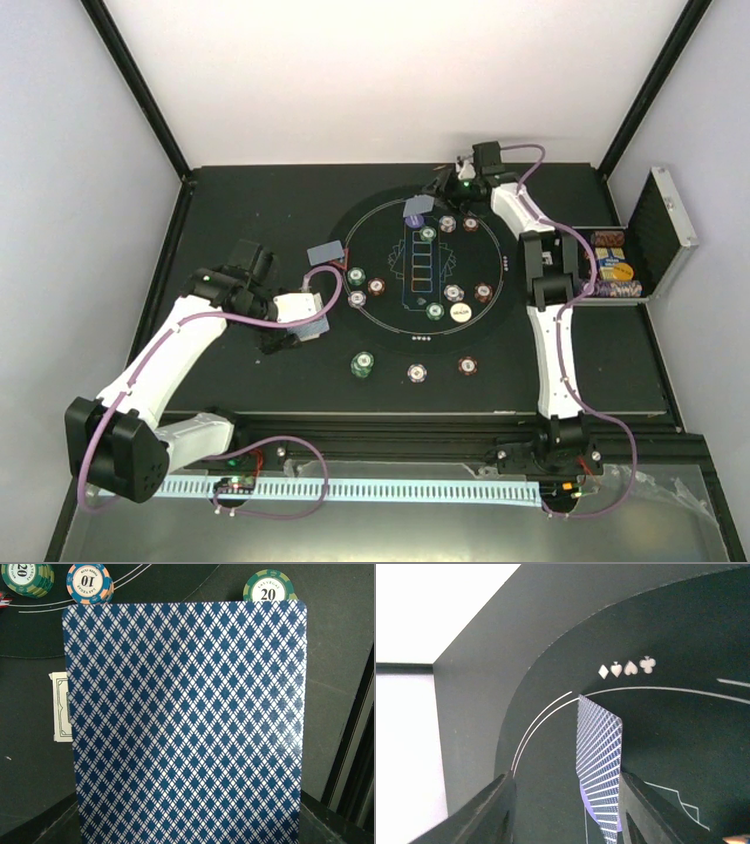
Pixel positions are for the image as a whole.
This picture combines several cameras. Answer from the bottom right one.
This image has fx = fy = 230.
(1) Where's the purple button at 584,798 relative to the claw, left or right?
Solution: Right.
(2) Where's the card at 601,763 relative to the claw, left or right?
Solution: Right.
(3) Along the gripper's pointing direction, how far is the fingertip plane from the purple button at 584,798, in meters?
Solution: 0.056 meters.
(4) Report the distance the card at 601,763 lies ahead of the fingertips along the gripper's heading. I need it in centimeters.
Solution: 4.3 centimeters.
